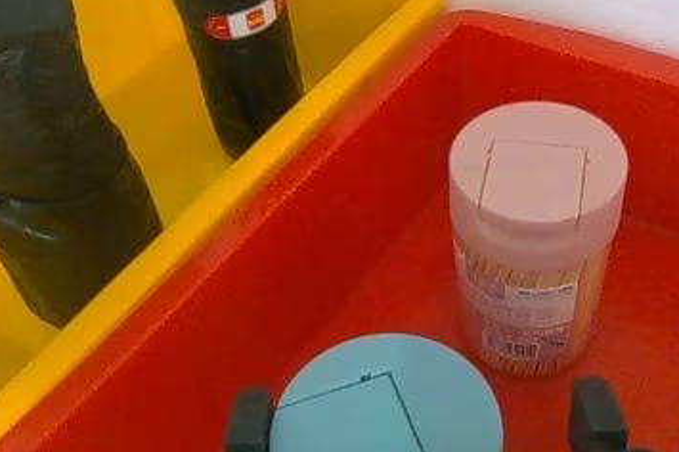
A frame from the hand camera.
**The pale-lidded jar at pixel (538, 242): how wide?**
4.6 centimetres

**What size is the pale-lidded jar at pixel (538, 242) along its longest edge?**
8.8 centimetres

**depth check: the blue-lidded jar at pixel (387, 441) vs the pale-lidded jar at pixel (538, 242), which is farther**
the pale-lidded jar

